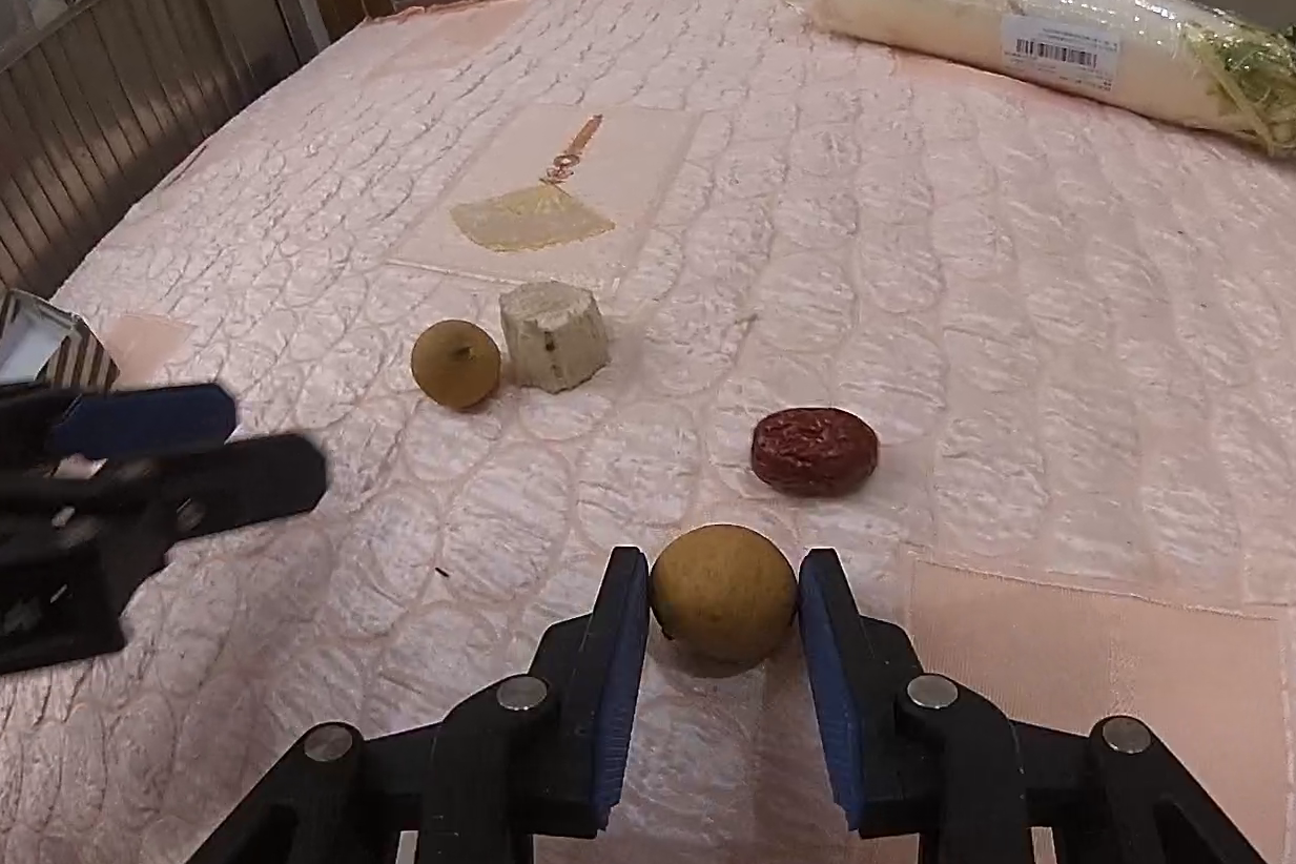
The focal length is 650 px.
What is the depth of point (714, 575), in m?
0.114
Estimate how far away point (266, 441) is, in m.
0.111
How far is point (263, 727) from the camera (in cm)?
11.7
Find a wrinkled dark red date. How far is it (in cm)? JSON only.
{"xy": [802, 449], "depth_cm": 14.1}
